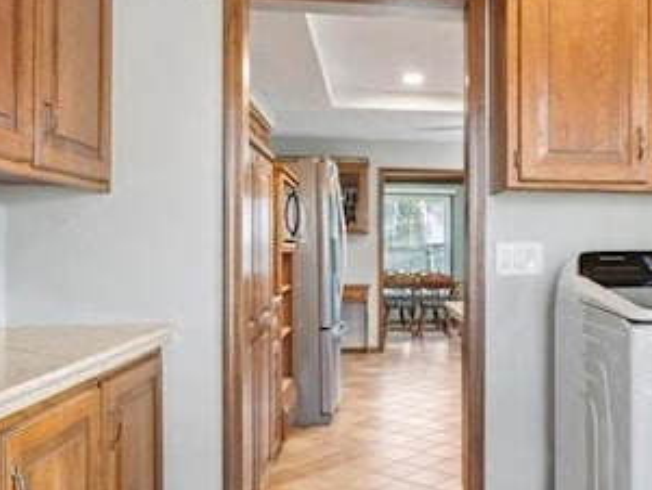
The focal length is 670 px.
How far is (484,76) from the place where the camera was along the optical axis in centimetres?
238

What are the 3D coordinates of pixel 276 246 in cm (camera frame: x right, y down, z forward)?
(-25, 1, 385)

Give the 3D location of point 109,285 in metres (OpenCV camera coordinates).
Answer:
(-0.69, 0.14, 2.41)

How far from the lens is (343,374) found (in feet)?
20.9

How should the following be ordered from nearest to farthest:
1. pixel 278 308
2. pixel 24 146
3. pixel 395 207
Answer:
pixel 24 146 < pixel 278 308 < pixel 395 207

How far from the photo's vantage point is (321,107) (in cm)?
608

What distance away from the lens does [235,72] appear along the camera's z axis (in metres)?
2.41

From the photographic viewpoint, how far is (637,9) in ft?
6.72

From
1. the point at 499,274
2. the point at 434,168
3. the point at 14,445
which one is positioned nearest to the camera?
the point at 14,445

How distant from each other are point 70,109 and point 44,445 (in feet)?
3.33

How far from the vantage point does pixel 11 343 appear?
2.03 metres

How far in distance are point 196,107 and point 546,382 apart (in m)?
1.57

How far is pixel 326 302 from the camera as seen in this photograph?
14.8ft

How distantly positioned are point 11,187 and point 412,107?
4206mm

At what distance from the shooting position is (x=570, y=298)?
6.83 ft

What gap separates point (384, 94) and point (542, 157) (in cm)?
402

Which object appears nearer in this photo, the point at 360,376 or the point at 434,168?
the point at 360,376

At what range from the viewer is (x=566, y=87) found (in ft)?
6.75

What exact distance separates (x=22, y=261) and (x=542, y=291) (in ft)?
5.78

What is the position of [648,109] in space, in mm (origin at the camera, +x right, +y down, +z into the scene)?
(1051, -446, 2046)

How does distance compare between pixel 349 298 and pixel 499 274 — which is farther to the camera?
pixel 349 298

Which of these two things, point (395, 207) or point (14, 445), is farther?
point (395, 207)

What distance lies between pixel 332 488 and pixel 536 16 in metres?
2.41
